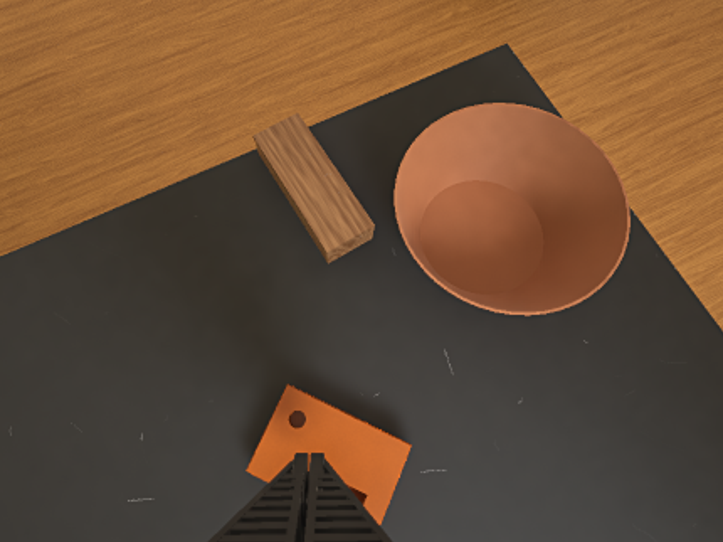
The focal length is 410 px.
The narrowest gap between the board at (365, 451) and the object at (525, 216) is 7.1 cm.
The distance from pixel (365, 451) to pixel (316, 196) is 13.0 cm.
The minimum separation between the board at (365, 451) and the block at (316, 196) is 6.8 cm.
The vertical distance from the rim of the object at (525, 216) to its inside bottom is 4.0 cm.
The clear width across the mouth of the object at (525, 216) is 10.3 cm.
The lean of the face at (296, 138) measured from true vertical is 90°.
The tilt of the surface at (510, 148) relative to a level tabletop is 65°.
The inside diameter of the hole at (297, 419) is 0.8 cm.
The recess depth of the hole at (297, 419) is 0.8 cm.
